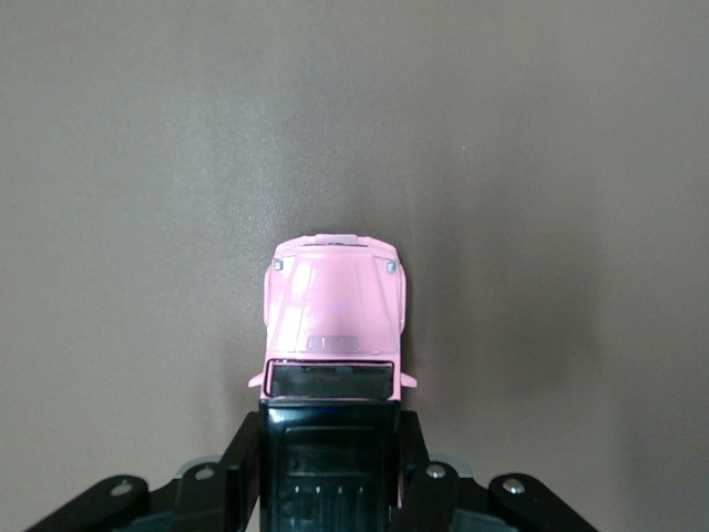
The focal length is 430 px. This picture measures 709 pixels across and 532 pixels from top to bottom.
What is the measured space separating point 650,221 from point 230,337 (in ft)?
0.580

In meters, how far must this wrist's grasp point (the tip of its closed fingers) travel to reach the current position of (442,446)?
0.048

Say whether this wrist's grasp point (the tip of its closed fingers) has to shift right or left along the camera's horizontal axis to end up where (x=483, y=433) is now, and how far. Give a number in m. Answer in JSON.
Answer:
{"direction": "right", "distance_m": 0.062}

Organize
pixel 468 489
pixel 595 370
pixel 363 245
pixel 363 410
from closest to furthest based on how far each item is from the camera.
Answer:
pixel 468 489 < pixel 363 410 < pixel 363 245 < pixel 595 370

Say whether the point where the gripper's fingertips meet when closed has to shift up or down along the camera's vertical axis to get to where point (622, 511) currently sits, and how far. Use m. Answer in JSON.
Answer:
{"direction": "down", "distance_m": 0.039}

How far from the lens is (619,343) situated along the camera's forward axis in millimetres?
175

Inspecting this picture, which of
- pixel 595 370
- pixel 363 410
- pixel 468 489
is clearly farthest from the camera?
pixel 595 370

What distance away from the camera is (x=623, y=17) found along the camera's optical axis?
16.9 centimetres

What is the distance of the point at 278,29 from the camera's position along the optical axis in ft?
0.550

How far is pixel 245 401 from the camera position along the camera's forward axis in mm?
174

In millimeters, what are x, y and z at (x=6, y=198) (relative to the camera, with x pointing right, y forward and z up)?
(-140, 169, 29)

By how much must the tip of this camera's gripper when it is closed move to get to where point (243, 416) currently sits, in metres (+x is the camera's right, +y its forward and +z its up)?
(-0.037, 0.010, 0.003)

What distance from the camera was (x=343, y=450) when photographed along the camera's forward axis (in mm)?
133

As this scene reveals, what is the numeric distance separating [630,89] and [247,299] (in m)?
0.175

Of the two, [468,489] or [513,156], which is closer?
[468,489]

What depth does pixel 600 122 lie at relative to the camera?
0.561ft

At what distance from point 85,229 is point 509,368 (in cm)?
18.0

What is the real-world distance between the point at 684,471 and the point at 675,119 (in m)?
0.145

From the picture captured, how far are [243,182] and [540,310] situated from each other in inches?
5.13

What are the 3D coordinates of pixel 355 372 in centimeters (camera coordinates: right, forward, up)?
(-0.1, 14.0, -3.3)

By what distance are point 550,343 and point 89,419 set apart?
191mm

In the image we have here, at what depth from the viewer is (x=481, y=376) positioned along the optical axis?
0.575ft

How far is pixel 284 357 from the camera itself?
0.141m

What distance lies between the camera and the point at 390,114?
170mm

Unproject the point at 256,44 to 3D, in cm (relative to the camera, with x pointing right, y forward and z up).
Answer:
(-4.0, 16.8, 8.9)

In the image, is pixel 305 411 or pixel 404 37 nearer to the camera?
pixel 305 411
